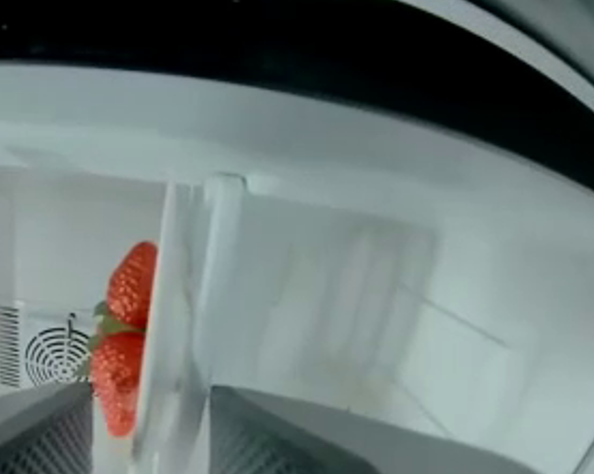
### the depth at the point at x=421, y=382, in mm? Leave out the unit.
226

### Find the distance between the point at x=35, y=277 and the camera. Give it in mm. Leave out the unit.
207

### From where the camera sits, does the point at x=389, y=412 lie nearer than the point at x=322, y=262? (Y/N)
Y

### what is distance of the point at x=305, y=228 to the camera
Give it in mm. Leave out the unit.
282

### Is the point at x=391, y=284 farther from the camera than the point at x=309, y=365? (Y/N)
N

